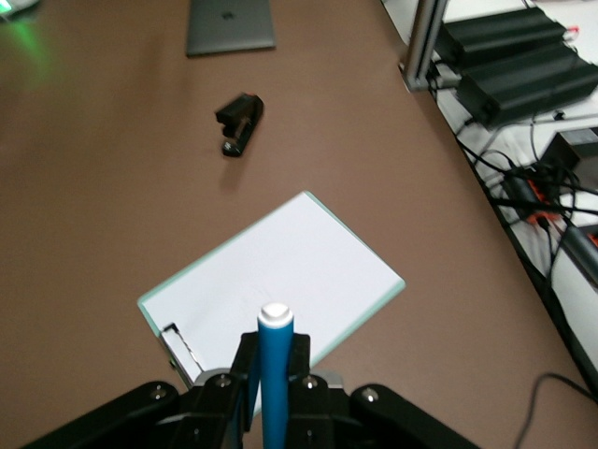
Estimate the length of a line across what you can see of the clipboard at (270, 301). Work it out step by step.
Real span ≈ 30.6 cm
Edges: (174, 365), (363, 242)
Span in the image = √((363 - 174)² + (365 - 242)²) = 225 px
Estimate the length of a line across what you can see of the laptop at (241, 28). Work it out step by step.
Real span ≈ 21.4 cm
Edges: (188, 28), (273, 28)
Span in the image = 273 - 188 = 85 px
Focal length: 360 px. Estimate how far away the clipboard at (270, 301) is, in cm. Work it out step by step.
Distance from the camera = focal length · real span / span in the image = 360 · 30.6 / 225 = 49.0 cm
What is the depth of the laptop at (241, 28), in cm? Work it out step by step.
Distance from the camera = focal length · real span / span in the image = 360 · 21.4 / 85 = 90.6 cm
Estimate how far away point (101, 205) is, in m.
0.601
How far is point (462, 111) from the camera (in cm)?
71.8
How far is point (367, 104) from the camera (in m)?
0.728
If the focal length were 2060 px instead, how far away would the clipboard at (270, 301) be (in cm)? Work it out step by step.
Distance from the camera = focal length · real span / span in the image = 2060 · 30.6 / 225 = 280.2 cm
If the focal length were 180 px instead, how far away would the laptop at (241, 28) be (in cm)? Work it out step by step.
Distance from the camera = focal length · real span / span in the image = 180 · 21.4 / 85 = 45.3 cm
